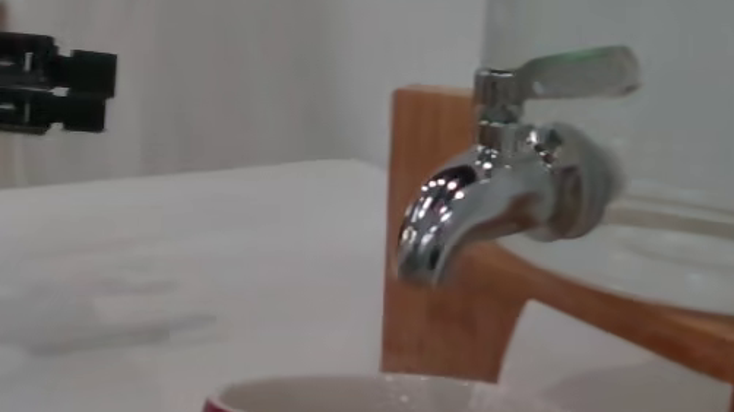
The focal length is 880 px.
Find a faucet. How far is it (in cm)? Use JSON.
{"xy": [541, 181], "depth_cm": 23.7}
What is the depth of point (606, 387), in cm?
40.9
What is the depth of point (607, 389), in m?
0.407
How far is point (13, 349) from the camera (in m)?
0.394
